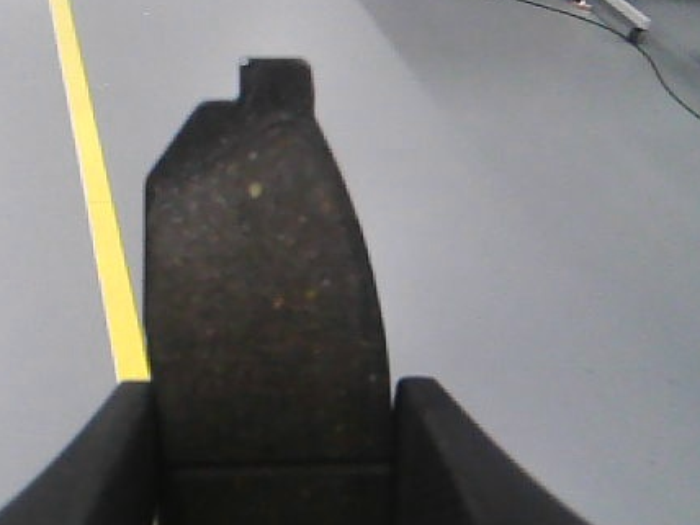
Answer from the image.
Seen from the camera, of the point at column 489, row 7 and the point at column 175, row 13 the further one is the point at column 489, row 7.
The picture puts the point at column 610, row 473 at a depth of 1.46 m.
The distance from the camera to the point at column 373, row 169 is 2.04 m.
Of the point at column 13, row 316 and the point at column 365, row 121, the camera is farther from the point at column 365, row 121.
